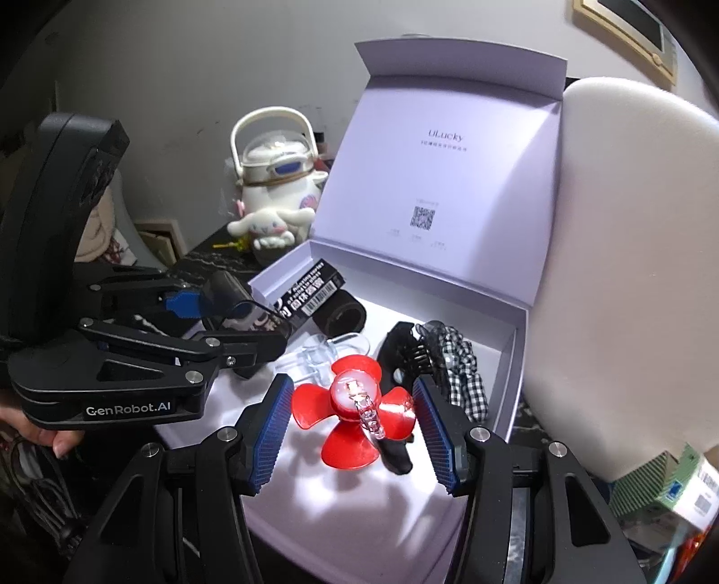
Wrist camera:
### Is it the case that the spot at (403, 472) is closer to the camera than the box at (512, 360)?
Yes.

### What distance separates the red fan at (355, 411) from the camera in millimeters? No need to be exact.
93 mm.

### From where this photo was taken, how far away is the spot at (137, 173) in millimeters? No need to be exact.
692 mm.

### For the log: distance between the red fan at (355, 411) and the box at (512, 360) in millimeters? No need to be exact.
147 mm.

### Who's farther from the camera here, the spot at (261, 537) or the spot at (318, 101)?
The spot at (318, 101).

